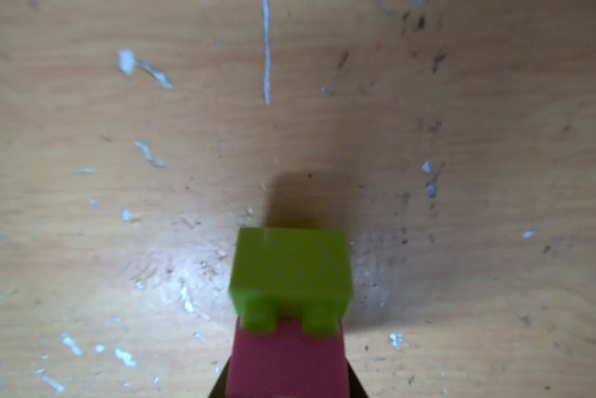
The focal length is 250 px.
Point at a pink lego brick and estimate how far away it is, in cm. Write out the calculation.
Pixel: (282, 364)
Edges: (228, 370), (347, 378)
Size in the image = sqrt((347 - 228)^2 + (378 - 370)^2) = 119 px
Physical size ≈ 3.3 cm
Depth = focal length * physical size / size in the image = 250 * 3.3 / 119 = 6.9 cm
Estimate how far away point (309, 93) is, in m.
0.075
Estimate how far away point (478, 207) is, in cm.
8.4
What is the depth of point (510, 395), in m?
0.112
